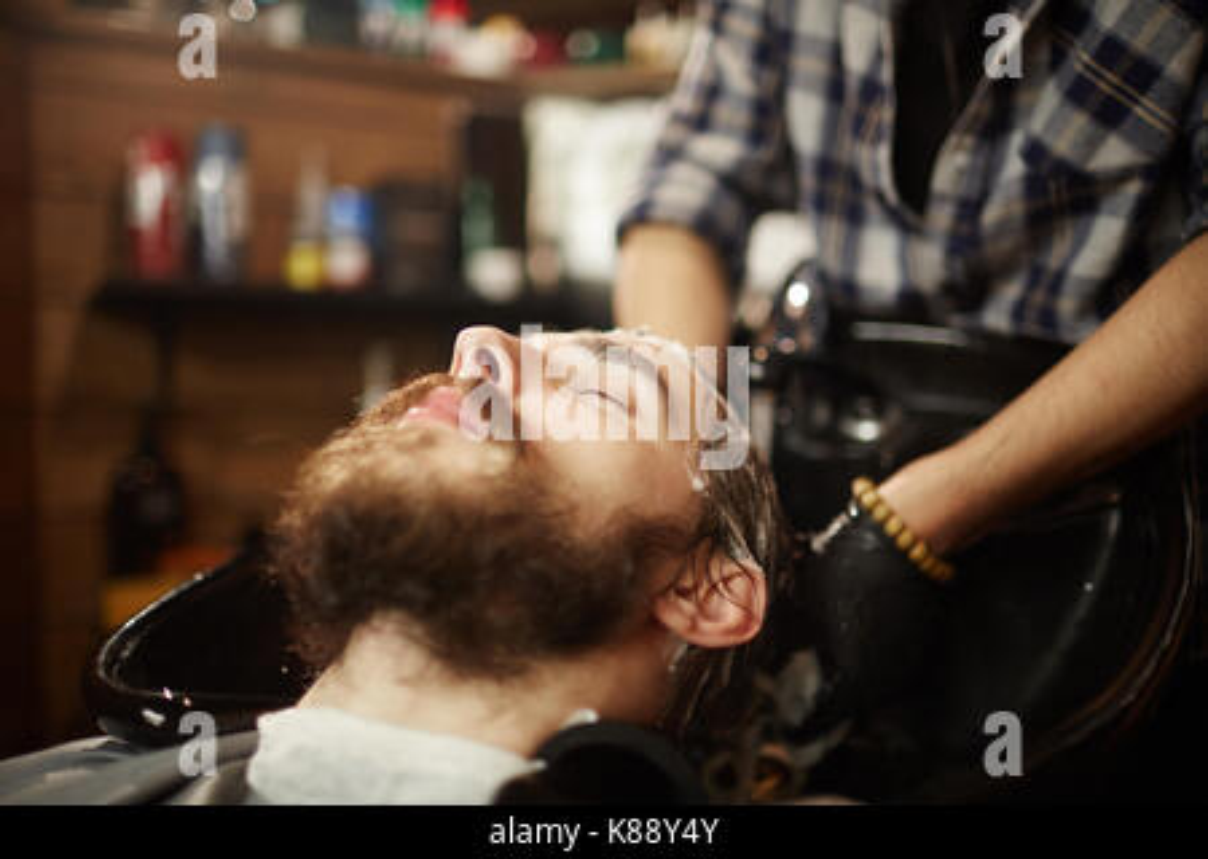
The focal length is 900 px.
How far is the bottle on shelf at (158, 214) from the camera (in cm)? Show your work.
Edge pixels: (154, 131), (154, 279)
Real size ≈ 36.4 cm
Size in pixels = 279 - 131 = 148 px
Depth = focal length * real size / size in pixels = 900 * 36.4 / 148 = 221.4 cm
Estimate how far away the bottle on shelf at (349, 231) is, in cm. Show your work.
Edge pixels: (349, 185), (349, 289)
Real size ≈ 28.1 cm
Size in pixels = 289 - 185 = 104 px
Depth = focal length * real size / size in pixels = 900 * 28.1 / 104 = 243.2 cm
